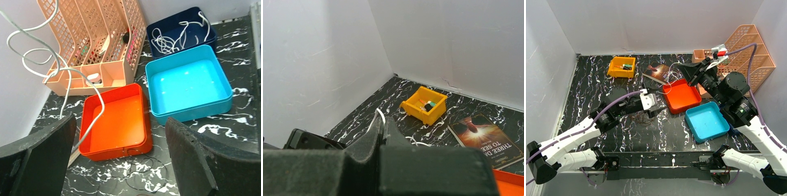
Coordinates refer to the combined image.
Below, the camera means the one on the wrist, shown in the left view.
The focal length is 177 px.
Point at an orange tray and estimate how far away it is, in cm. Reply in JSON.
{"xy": [115, 148], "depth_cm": 41.6}
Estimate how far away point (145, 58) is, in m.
0.630
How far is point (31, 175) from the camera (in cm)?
7.8
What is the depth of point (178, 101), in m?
0.479
